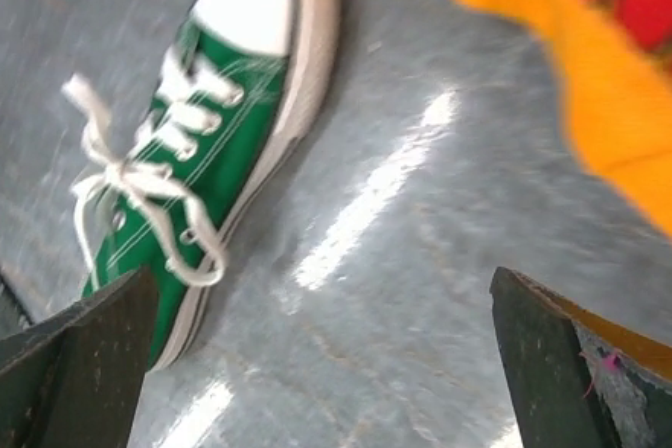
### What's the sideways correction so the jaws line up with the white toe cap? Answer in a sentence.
The side-to-side move that centers the gripper on the white toe cap is 40 mm to the left.

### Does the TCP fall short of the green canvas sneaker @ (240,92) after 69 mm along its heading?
yes

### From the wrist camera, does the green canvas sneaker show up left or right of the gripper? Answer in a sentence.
With the gripper as reference, the green canvas sneaker sits to the left.

